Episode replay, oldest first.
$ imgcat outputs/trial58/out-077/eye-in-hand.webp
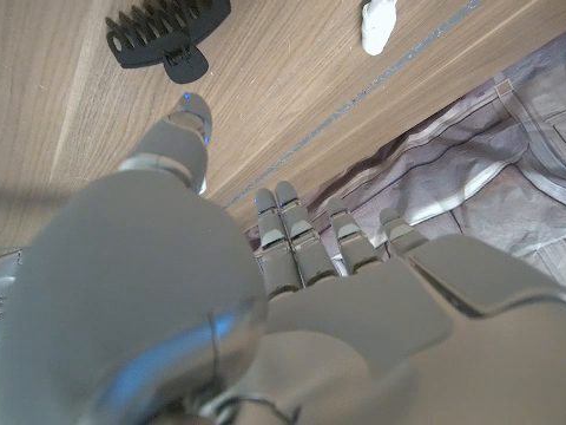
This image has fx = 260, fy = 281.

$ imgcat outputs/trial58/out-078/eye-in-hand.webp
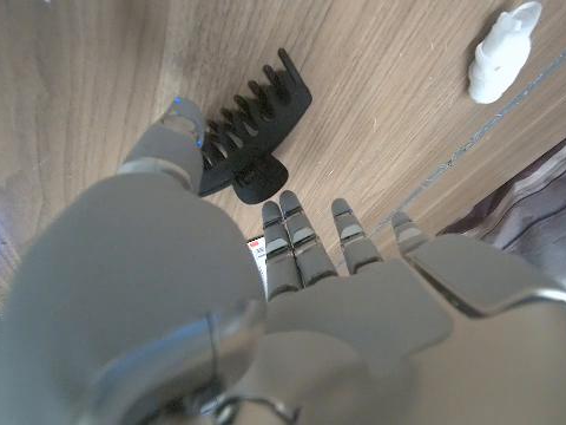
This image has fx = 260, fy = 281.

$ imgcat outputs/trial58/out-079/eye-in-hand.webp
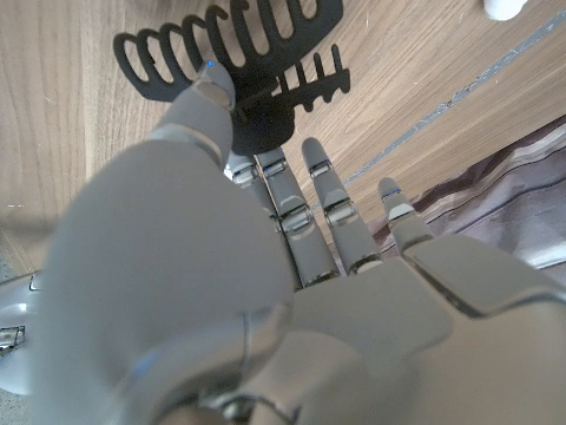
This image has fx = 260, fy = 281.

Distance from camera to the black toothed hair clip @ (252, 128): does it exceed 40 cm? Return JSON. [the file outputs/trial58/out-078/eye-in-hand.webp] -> {"value": false}
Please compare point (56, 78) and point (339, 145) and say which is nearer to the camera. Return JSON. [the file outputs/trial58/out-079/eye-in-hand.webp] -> {"value": "point (56, 78)"}
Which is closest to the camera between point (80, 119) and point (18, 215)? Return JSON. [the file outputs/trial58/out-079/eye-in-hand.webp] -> {"value": "point (80, 119)"}
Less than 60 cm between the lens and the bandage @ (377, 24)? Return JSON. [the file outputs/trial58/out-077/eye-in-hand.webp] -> {"value": true}
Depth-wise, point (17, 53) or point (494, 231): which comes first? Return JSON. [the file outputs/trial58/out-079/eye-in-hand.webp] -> {"value": "point (17, 53)"}
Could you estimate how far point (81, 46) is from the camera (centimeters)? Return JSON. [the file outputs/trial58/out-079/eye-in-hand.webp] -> {"value_cm": 19.5}
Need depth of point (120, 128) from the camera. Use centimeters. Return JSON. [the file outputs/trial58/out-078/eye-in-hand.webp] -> {"value_cm": 17.6}
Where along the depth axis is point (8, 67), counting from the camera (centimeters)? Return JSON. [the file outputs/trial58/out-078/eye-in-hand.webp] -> {"value_cm": 13.8}
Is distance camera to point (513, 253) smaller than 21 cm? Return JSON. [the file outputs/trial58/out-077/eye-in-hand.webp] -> {"value": false}
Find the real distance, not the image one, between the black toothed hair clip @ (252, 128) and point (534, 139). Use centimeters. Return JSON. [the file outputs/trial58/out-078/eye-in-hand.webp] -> {"value_cm": 46.9}
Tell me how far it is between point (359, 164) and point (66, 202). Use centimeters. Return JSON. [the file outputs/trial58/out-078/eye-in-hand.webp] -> {"value_cm": 25.5}
